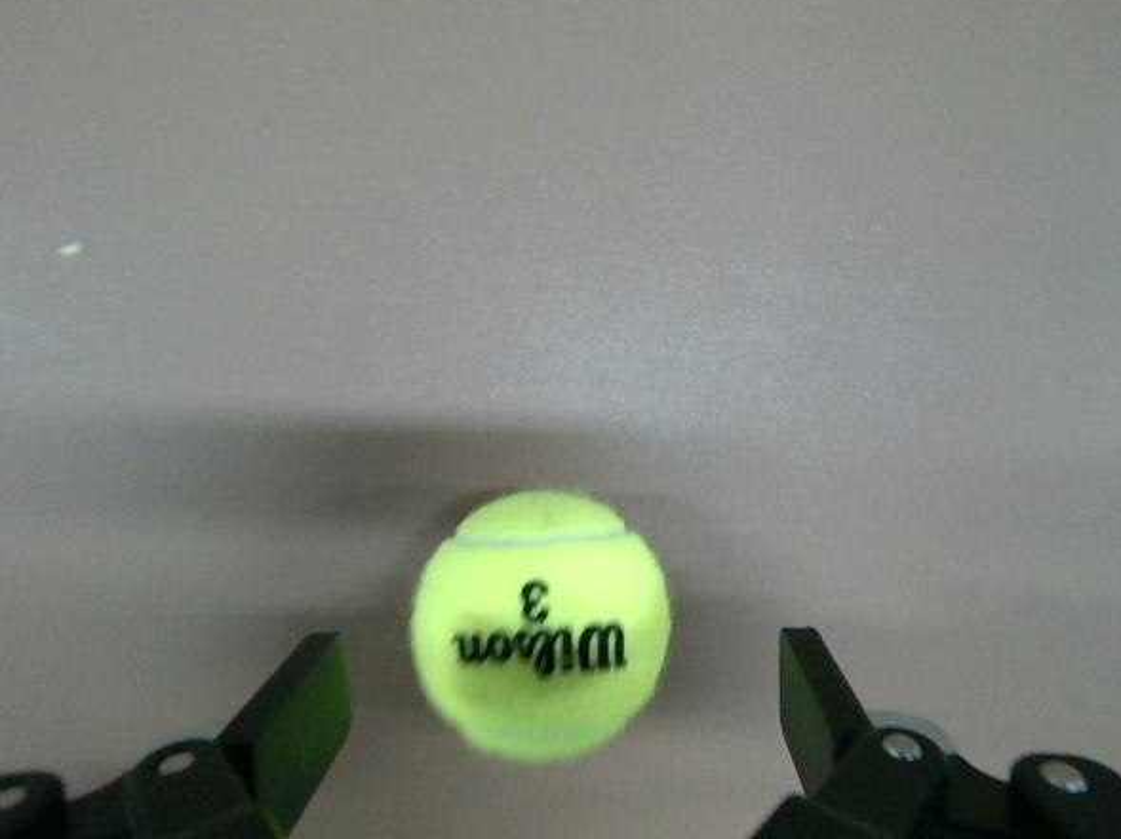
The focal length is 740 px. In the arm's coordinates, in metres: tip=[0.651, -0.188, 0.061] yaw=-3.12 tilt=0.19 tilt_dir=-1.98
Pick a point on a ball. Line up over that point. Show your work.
Ball: pixel (543, 624)
Going straight down, the gripper lands at: (564, 647)
Error right in the picture ≈ -0.005 m
Error up in the picture ≈ 0.005 m
Picture right, in the arm's axes = (cos(yaw), sin(yaw)) = (cos(-3.12), sin(-3.12)) = (-1.000, -0.022)
Picture up, in the arm's axes = (-sin(yaw), cos(yaw)) = (0.022, -1.000)
Move = error right · picture right + error up · picture up = -0.005 · (-1.000, -0.022) + 0.005 · (0.022, -1.000) = (0.005, -0.005) m
Target = tip + move = (0.651, -0.188) + (0.005, -0.005) = (0.656, -0.193) m
Distance to move = √(0.005² + (-0.005)²) = 0.007 m
Already lined up (within 0.02 m)? 0.007 < 0.02, so yes
